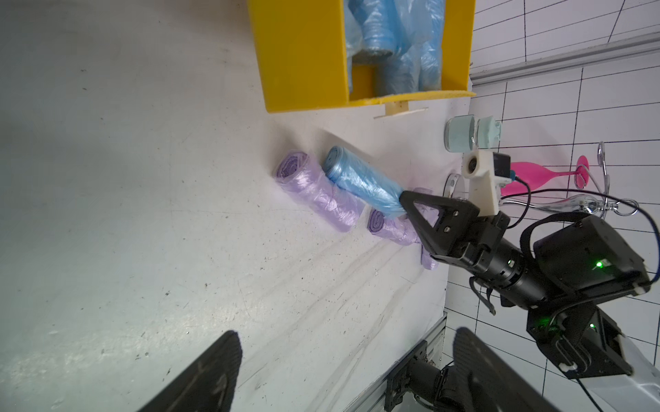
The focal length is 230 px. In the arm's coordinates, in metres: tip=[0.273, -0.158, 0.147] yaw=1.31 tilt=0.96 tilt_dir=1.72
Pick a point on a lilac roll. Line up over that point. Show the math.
Lilac roll: pixel (301, 178)
Going straight down, the gripper lands at: (202, 263)
Error right in the image ~ 0.071 m
Error up in the image ~ 0.059 m
Image right, in the arm's axes = (cos(yaw), sin(yaw)) = (cos(1.31), sin(1.31)) = (0.258, 0.966)
Image up, in the arm's axes = (-sin(yaw), cos(yaw)) = (-0.966, 0.258)
Move = error right * image right + error up * image up = 0.071 * (0.258, 0.966) + 0.059 * (-0.966, 0.258) = (-0.039, 0.084) m
Goal = tip + move = (0.273, -0.158) + (-0.039, 0.084) = (0.234, -0.074) m
Distance to move = sqrt((-0.039)**2 + 0.084**2) = 0.093 m
Already lined up (within 0.02 m)? 0.093 >= 0.02, so no
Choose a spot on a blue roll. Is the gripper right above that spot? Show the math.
Blue roll: pixel (349, 172)
Going straight down, the gripper lands at: (202, 263)
Error right in the image ~ 0.128 m
Error up in the image ~ 0.063 m
Image right, in the arm's axes = (cos(yaw), sin(yaw)) = (cos(1.31), sin(1.31)) = (0.258, 0.966)
Image up, in the arm's axes = (-sin(yaw), cos(yaw)) = (-0.966, 0.258)
Move = error right * image right + error up * image up = 0.128 * (0.258, 0.966) + 0.063 * (-0.966, 0.258) = (-0.028, 0.140) m
Goal = tip + move = (0.273, -0.158) + (-0.028, 0.140) = (0.245, -0.018) m
Distance to move = sqrt((-0.028)**2 + 0.140**2) = 0.143 m
Lined up (within 0.02 m)? 0.143 >= 0.02, so no
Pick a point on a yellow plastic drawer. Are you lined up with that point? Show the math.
Yellow plastic drawer: pixel (296, 27)
Going straight down, the gripper lands at: (202, 263)
Error right in the image ~ 0.001 m
Error up in the image ~ 0.118 m
Image right, in the arm's axes = (cos(yaw), sin(yaw)) = (cos(1.31), sin(1.31)) = (0.258, 0.966)
Image up, in the arm's axes = (-sin(yaw), cos(yaw)) = (-0.966, 0.258)
Move = error right * image right + error up * image up = 0.001 * (0.258, 0.966) + 0.118 * (-0.966, 0.258) = (-0.114, 0.031) m
Goal = tip + move = (0.273, -0.158) + (-0.114, 0.031) = (0.159, -0.127) m
Distance to move = sqrt((-0.114)**2 + 0.031**2) = 0.118 m
Lined up (within 0.02 m)? 0.118 >= 0.02, so no
